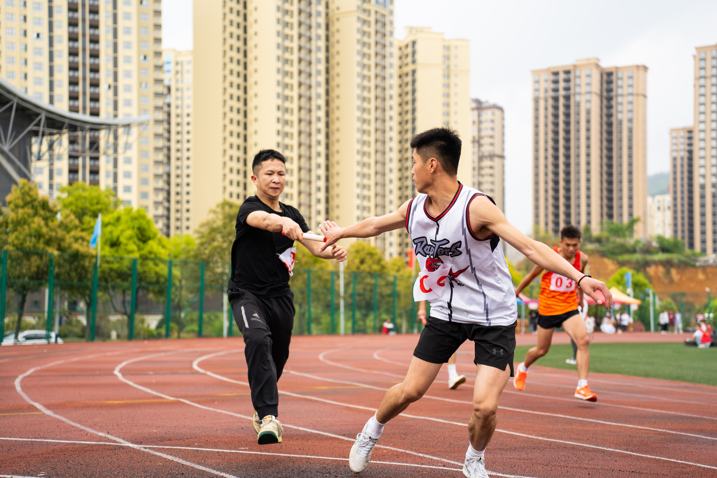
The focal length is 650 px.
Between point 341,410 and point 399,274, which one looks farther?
point 399,274

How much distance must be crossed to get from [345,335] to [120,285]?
40.1ft

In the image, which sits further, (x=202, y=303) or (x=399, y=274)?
(x=399, y=274)

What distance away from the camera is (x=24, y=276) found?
20.8 metres

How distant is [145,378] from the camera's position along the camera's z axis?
10734 mm

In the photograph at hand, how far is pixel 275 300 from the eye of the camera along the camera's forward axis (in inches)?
207

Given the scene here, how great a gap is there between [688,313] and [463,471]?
52.2 meters

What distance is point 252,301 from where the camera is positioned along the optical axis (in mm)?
5137

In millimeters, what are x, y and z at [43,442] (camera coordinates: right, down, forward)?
(-2478, 1605, 5145)

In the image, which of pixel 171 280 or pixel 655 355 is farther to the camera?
pixel 171 280

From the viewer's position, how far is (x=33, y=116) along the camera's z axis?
51281mm

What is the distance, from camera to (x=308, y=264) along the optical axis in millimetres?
49125

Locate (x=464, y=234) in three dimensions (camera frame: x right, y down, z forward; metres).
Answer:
(0.64, -0.03, 3.94)

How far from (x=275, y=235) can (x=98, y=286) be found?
1991cm

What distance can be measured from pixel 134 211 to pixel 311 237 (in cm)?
4386

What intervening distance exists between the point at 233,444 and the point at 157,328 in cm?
2123

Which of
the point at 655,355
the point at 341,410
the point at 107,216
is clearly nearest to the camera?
the point at 341,410

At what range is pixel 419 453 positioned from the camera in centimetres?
495

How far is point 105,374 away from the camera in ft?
37.7

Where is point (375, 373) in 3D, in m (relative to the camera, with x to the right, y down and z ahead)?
(0.32, 2.51, 12.18)

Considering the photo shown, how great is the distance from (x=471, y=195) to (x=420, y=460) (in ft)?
6.53

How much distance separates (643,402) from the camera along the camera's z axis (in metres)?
8.41

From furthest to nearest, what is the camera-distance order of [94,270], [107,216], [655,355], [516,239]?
1. [107,216]
2. [94,270]
3. [655,355]
4. [516,239]
